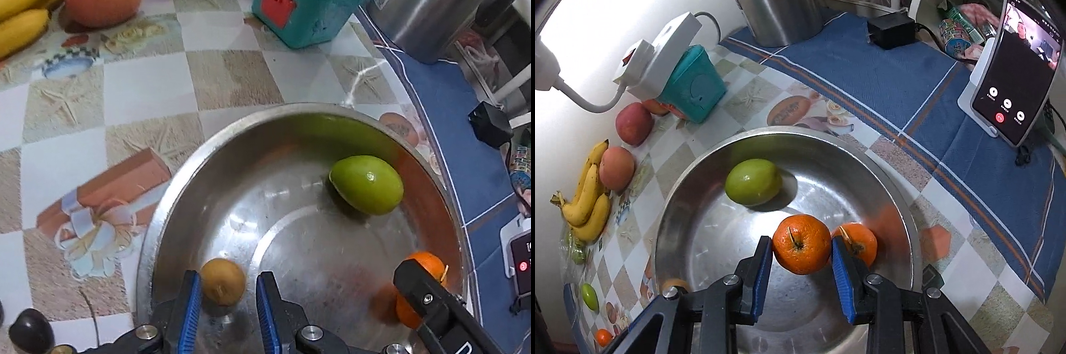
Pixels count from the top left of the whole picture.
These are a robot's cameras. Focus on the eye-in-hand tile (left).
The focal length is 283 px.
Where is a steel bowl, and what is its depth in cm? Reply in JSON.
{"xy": [174, 203], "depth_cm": 14.1}
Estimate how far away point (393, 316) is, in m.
0.17
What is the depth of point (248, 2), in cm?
24.2
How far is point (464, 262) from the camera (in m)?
0.16
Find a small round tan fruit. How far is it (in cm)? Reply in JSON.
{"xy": [223, 280], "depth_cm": 13.5}
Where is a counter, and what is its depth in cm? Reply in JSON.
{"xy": [146, 73], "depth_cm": 19.5}
